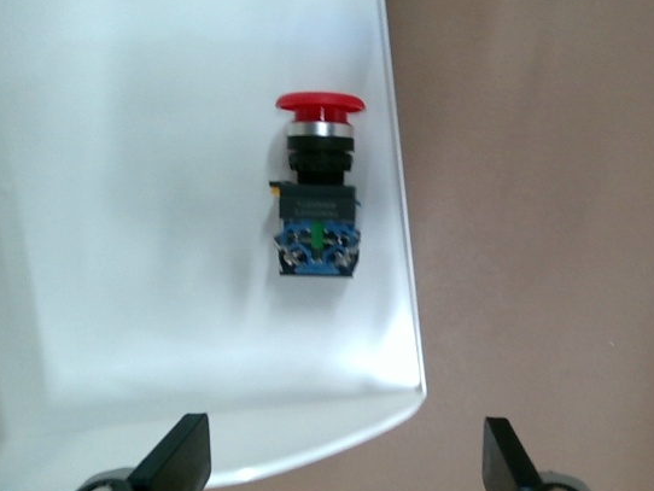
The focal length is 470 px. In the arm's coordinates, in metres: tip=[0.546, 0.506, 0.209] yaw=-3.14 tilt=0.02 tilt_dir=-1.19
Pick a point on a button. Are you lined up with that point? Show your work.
Button: at (316, 185)
Where the gripper would land: (360, 361)
Error right in the picture ≈ -0.015 m
Error up in the picture ≈ 0.087 m
Picture right, in the arm's axes = (cos(yaw), sin(yaw)) = (cos(-3.14), sin(-3.14)) = (-1.000, -0.002)
Picture up, in the arm's axes = (-sin(yaw), cos(yaw)) = (0.002, -1.000)
Move = error right × picture right + error up × picture up = -0.015 × (-1.000, -0.002) + 0.087 × (0.002, -1.000) = (0.015, -0.087) m
Goal = tip + move = (0.546, 0.506) + (0.015, -0.087) = (0.561, 0.419) m
Distance to move = √(0.015² + (-0.087)²) = 0.088 m
Lined up (within 0.02 m)? 0.088 ≥ 0.02, so no
